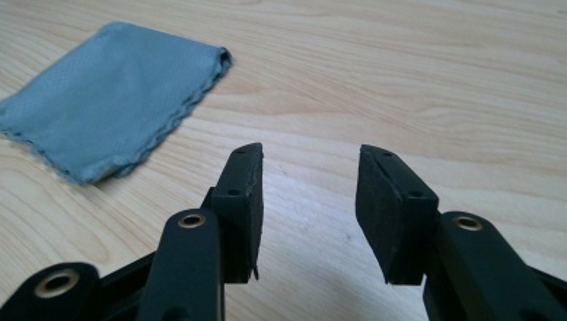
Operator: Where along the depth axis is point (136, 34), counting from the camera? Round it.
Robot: 25 centimeters.
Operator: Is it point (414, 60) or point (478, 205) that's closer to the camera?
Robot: Point (478, 205).
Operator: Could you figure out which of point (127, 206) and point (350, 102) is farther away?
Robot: Point (350, 102).
